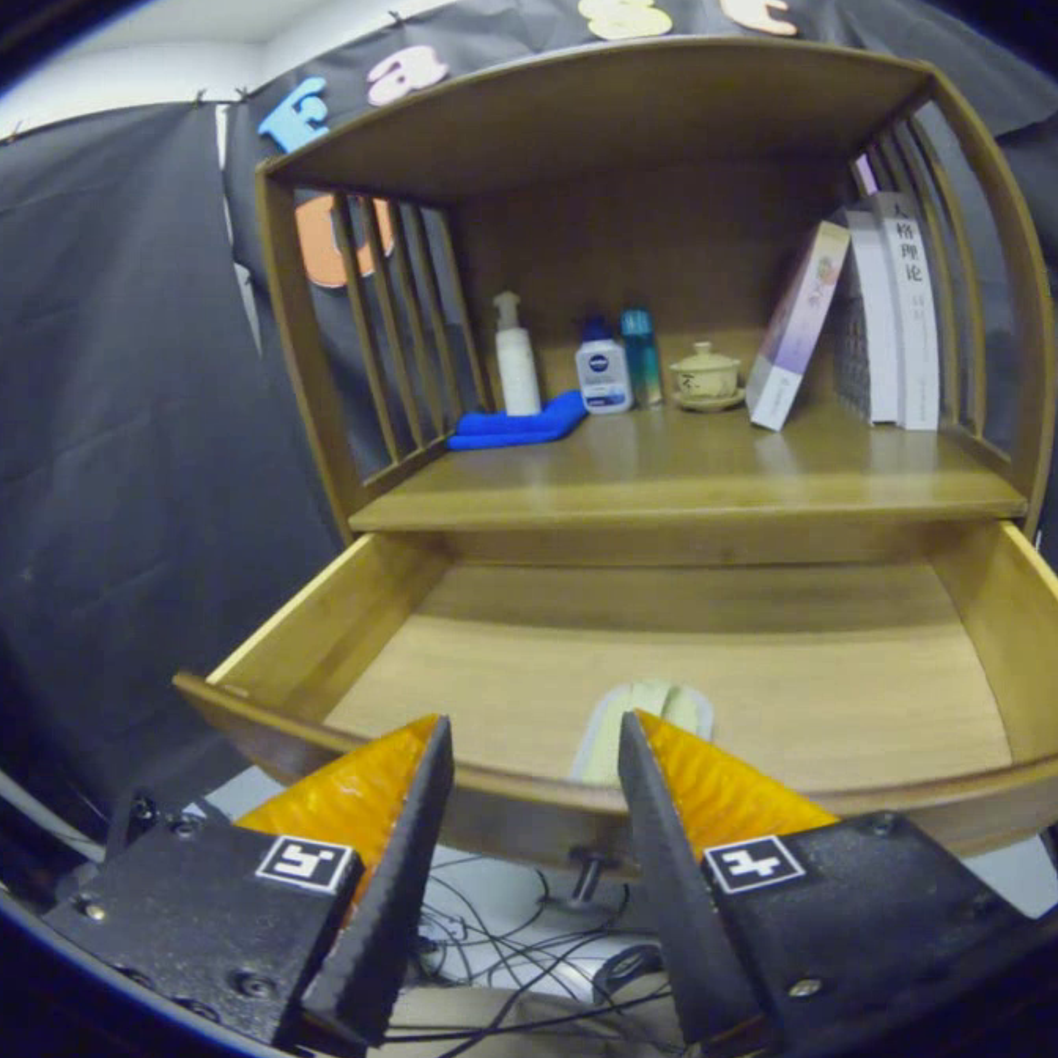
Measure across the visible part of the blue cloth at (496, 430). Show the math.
Physical span ≈ 16.7 cm
Edge pixels: (448, 441), (585, 410)
Apparent span = √((585 − 448)² + (441 − 410)²) = 140 px
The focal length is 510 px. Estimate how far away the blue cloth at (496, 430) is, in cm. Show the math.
Distance = focal length × physical span / apparent span = 510 × 16.7 / 140 = 60.8 cm
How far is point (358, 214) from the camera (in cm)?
44.3
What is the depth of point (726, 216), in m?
0.488
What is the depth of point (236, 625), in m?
1.082
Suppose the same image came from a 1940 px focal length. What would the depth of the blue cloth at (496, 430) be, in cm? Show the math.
Distance = focal length × physical span / apparent span = 1940 × 16.7 / 140 = 231.4 cm
